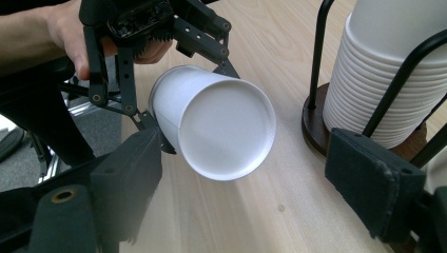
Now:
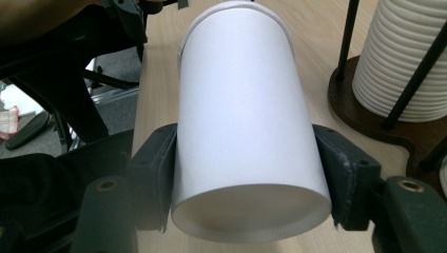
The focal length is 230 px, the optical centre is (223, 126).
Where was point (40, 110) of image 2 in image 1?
[13, 126]
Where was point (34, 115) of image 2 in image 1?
[7, 132]
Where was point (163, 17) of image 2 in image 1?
hidden
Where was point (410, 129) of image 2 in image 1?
hidden
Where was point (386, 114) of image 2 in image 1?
hidden
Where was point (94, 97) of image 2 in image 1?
[72, 109]
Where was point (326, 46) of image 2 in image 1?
[298, 71]
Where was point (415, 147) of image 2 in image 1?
hidden
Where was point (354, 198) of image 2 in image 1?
on the gripper
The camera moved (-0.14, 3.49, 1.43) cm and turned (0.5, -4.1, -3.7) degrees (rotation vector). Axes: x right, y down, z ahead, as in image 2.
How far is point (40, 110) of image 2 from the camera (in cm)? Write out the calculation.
In image 1: (13, 126)
Lens distortion: small
With the camera's turn undone = (13, 126) rotated by (-0.5, 4.1, 3.7) degrees = (42, 116)
Disparity in y = 116 − 110 = 6 px, too small to triangulate
Depth ≈ 133.2 cm
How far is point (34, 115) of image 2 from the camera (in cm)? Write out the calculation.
In image 1: (7, 132)
Lens distortion: small
With the camera's turn undone = (7, 132) rotated by (-0.5, 4.1, 3.7) degrees = (36, 121)
Disparity in y = 121 − 115 = 6 px, too small to triangulate
Depth ≈ 132.9 cm
